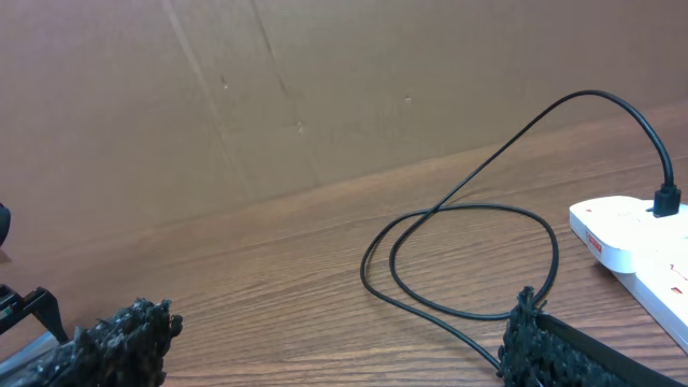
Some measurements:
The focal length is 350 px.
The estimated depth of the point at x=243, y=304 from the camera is 41.7 centimetres.
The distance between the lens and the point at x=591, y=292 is 28.6 centimetres.
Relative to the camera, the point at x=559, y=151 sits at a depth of 49.6 centimetres.
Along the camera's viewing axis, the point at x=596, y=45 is 51.0 centimetres out.
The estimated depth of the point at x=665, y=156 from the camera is 25.1 centimetres.
